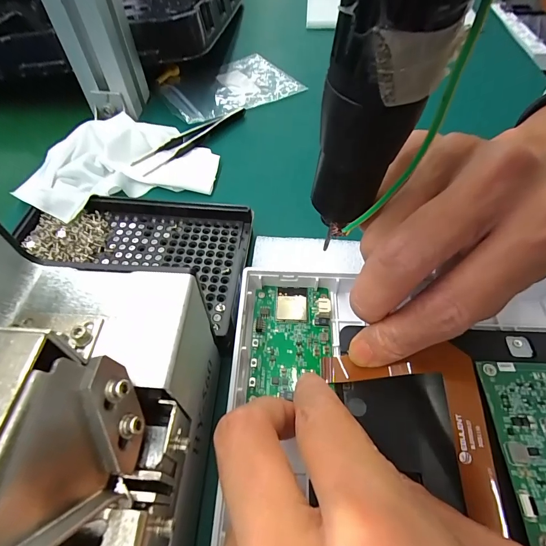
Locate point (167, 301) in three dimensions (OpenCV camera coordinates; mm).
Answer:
(-34, 9, 109)

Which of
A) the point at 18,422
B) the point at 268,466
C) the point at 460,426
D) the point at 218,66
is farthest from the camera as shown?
the point at 218,66

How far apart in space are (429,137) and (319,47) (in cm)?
47.5

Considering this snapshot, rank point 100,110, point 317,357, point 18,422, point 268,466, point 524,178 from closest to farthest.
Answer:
point 18,422
point 268,466
point 524,178
point 317,357
point 100,110

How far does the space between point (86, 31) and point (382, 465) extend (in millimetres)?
328

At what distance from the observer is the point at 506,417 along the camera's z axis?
0.143 m

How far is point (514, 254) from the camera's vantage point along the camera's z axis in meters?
0.110

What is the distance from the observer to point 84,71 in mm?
276

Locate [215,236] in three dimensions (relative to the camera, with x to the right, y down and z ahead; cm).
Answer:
(-3.6, -2.3, 21.3)

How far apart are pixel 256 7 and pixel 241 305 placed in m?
0.753

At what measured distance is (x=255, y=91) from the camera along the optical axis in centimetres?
35.2

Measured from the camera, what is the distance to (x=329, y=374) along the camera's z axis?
15.9 cm

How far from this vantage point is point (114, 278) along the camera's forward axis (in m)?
0.112

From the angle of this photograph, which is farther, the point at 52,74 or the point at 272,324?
the point at 52,74

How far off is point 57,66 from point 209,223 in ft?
0.788

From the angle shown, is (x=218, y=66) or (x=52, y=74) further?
(x=218, y=66)

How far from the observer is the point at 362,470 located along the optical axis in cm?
7.9

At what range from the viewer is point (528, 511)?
0.124 metres

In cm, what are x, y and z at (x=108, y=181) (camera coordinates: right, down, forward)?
(-12.1, -6.7, 25.2)

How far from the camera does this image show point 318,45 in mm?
488

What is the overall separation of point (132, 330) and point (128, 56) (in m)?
0.279

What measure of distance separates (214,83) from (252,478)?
1.227ft

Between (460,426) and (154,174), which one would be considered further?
(154,174)
